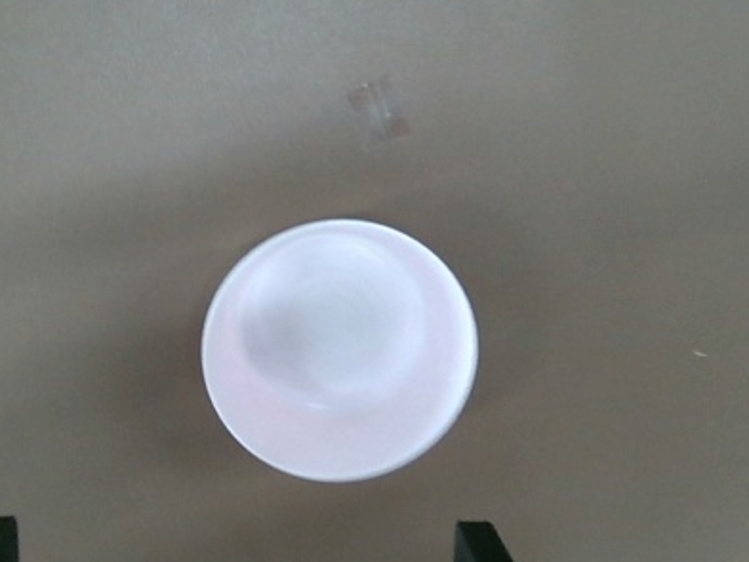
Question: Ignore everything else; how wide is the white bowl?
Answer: around 12.4cm

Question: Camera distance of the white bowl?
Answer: around 36.6cm

